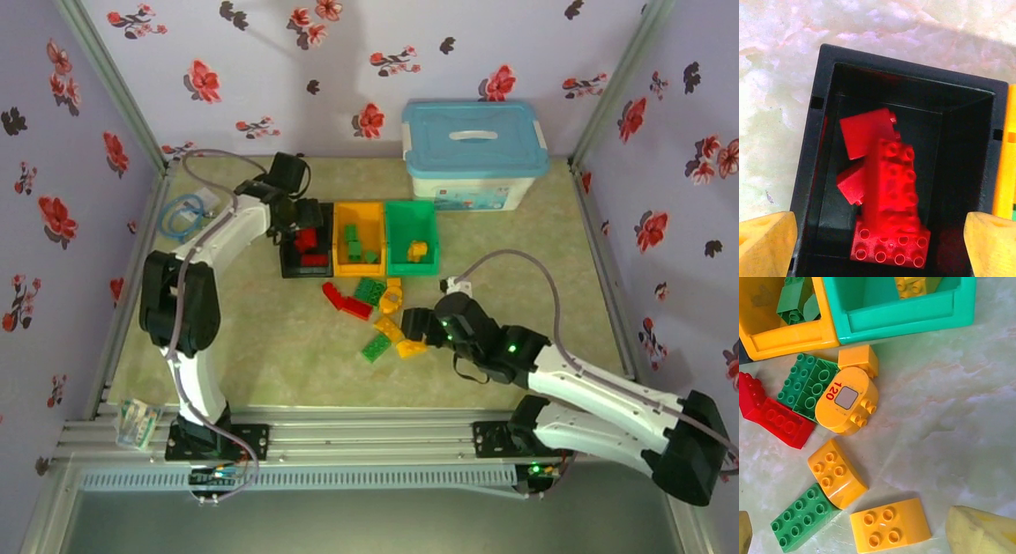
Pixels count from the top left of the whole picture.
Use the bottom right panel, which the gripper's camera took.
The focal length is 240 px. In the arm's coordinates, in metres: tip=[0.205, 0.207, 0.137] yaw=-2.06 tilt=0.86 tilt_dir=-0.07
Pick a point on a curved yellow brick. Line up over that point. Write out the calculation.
Curved yellow brick: at (837, 471)
Going straight down, the gripper lands at: (910, 513)
Gap right in the picture ≈ -0.059 m
Gap up in the picture ≈ 0.037 m
Picture right, in the arm's axes = (cos(yaw), sin(yaw)) = (cos(-2.06), sin(-2.06)) = (-0.470, -0.883)
Picture up, in the arm's axes = (-sin(yaw), cos(yaw)) = (0.883, -0.470)
Move = gap right × picture right + gap up × picture up = -0.059 × (-0.470, -0.883) + 0.037 × (0.883, -0.470) = (0.060, 0.035) m
New position = tip + move = (0.205, 0.207) + (0.060, 0.035) = (0.265, 0.242) m
Length of the move = √(0.060² + 0.035²) = 0.069 m
Already lined up (within 0.02 m)? 0.069 ≥ 0.02, so no
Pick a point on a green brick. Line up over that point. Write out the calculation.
Green brick: at (806, 517)
Going straight down, the gripper lands at: (910, 513)
Gap right in the picture ≈ -0.092 m
Gap up in the picture ≈ -0.002 m
Picture right, in the arm's axes = (cos(yaw), sin(yaw)) = (cos(-2.06), sin(-2.06)) = (-0.470, -0.883)
Picture up, in the arm's axes = (-sin(yaw), cos(yaw)) = (0.883, -0.470)
Move = gap right × picture right + gap up × picture up = -0.092 × (-0.470, -0.883) + (-0.002) × (0.883, -0.470) = (0.041, 0.082) m
New position = tip + move = (0.205, 0.207) + (0.041, 0.082) = (0.246, 0.289) m
Length of the move = √(0.041² + 0.082²) = 0.092 m
Already lined up (within 0.02 m)? 0.092 ≥ 0.02, so no
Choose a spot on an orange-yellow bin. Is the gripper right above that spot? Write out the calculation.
Orange-yellow bin: at (779, 335)
Going straight down, the gripper lands at: (910, 513)
Gap right in the picture ≈ -0.114 m
Gap up in the picture ≈ 0.185 m
Picture right, in the arm's axes = (cos(yaw), sin(yaw)) = (cos(-2.06), sin(-2.06)) = (-0.470, -0.883)
Picture up, in the arm's axes = (-sin(yaw), cos(yaw)) = (0.883, -0.470)
Move = gap right × picture right + gap up × picture up = -0.114 × (-0.470, -0.883) + 0.185 × (0.883, -0.470) = (0.217, 0.014) m
New position = tip + move = (0.205, 0.207) + (0.217, 0.014) = (0.422, 0.221) m
Length of the move = √(0.217² + 0.014²) = 0.217 m
Lined up (within 0.02 m)? 0.217 ≥ 0.02, so no
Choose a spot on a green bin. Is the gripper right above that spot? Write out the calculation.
Green bin: at (904, 313)
Going straight down, the gripper lands at: (910, 513)
Gap right in the picture ≈ 0.020 m (measured parallel to the ground, though from here the point appears left of the landing spot)
Gap up in the picture ≈ 0.163 m
Picture right, in the arm's axes = (cos(yaw), sin(yaw)) = (cos(-2.06), sin(-2.06)) = (-0.470, -0.883)
Picture up, in the arm's axes = (-sin(yaw), cos(yaw)) = (0.883, -0.470)
Move = gap right × picture right + gap up × picture up = 0.020 × (-0.470, -0.883) + 0.163 × (0.883, -0.470) = (0.135, -0.094) m
New position = tip + move = (0.205, 0.207) + (0.135, -0.094) = (0.340, 0.113) m
Length of the move = √(0.135² + (-0.094)²) = 0.165 m
Lined up (within 0.02 m)? 0.165 ≥ 0.02, so no
